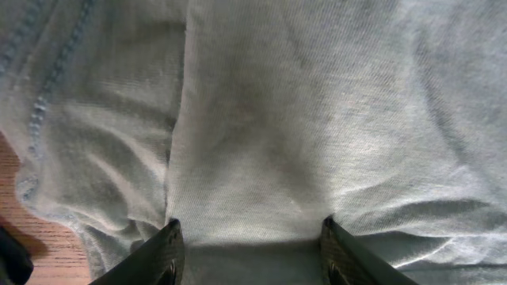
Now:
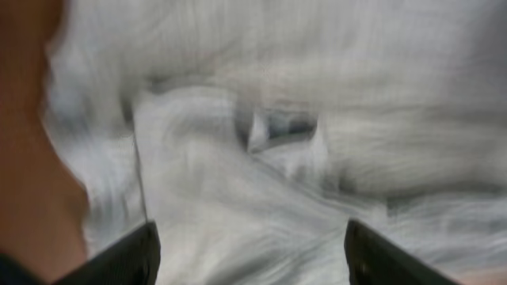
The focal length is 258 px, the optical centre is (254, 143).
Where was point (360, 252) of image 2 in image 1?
on the gripper
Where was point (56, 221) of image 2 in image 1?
out of view
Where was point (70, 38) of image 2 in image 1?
out of view
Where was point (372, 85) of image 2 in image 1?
out of view
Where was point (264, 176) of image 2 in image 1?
out of view
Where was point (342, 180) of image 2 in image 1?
out of view
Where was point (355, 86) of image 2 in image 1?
out of view
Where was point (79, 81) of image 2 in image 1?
out of view
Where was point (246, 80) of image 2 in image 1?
out of view
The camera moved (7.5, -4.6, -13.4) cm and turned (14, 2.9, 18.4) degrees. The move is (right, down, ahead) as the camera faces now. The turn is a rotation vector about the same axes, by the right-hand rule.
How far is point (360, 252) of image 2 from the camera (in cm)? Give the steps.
In image 1: it moves with the camera, so can't triangulate
Depth: about 8.2 cm
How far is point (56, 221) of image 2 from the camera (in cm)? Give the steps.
In image 1: out of view, so can't triangulate
Depth: about 19.8 cm
